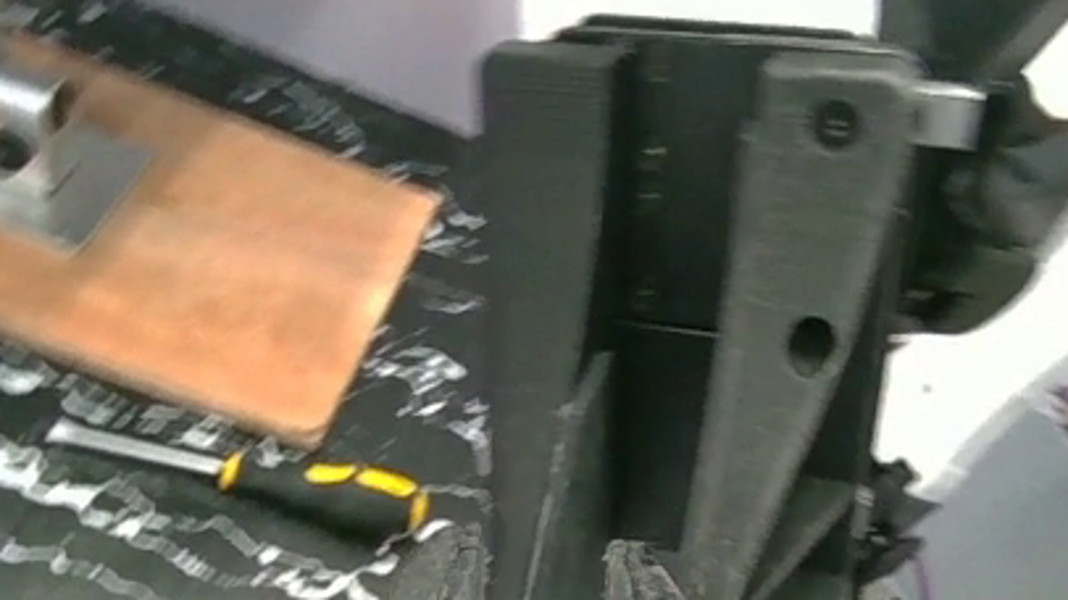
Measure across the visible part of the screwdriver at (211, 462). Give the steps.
True size ≈ 19.9 cm
Opposite edges: (54, 423), (426, 516)
Apparent size = √((426 − 54)² + (516 − 423)²) = 383 px
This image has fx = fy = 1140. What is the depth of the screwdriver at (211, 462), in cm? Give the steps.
Depth = focal length × true size ÷ apparent size = 1140 × 19.9 ÷ 383 = 59.2 cm
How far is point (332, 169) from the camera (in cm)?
75.1
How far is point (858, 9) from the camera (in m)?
0.19
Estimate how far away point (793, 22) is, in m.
0.19
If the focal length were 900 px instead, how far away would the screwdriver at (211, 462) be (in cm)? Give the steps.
Depth = focal length × true size ÷ apparent size = 900 × 19.9 ÷ 383 = 46.8 cm
